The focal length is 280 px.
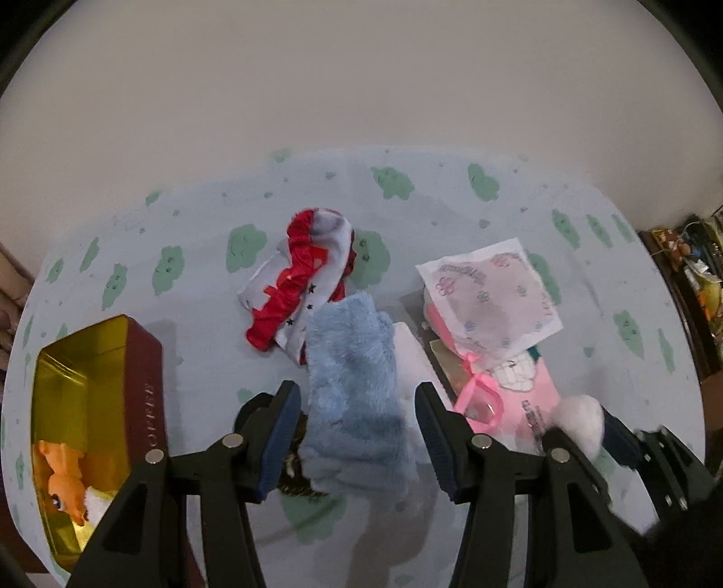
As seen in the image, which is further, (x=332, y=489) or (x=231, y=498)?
(x=332, y=489)

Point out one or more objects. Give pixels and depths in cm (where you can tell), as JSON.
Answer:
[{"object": "orange plush toy", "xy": [68, 480]}, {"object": "fluffy blue cloth", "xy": [353, 389], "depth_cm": 13.5}, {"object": "dark red tin", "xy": [91, 407]}, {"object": "pink packet", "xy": [529, 394], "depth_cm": 16.4}]

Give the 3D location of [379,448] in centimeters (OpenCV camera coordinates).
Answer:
(1.1, 6.5, 12.1)

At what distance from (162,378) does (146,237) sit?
0.208 m

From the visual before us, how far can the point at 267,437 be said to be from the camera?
0.079 metres

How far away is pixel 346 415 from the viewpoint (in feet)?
0.429

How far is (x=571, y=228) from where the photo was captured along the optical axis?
0.936 ft

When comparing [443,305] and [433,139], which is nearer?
[443,305]

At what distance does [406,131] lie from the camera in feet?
1.036

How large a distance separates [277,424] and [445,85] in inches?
15.45

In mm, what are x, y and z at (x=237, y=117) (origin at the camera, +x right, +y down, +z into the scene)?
(-151, -246, 265)

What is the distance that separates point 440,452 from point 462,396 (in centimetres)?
8.5

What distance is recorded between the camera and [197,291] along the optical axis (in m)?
0.239

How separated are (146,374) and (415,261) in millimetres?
255

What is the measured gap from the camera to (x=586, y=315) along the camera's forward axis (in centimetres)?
22.1

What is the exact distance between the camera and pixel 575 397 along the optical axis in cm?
11.3

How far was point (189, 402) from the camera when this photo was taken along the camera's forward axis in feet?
0.615

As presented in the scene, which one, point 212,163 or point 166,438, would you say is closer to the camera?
point 166,438
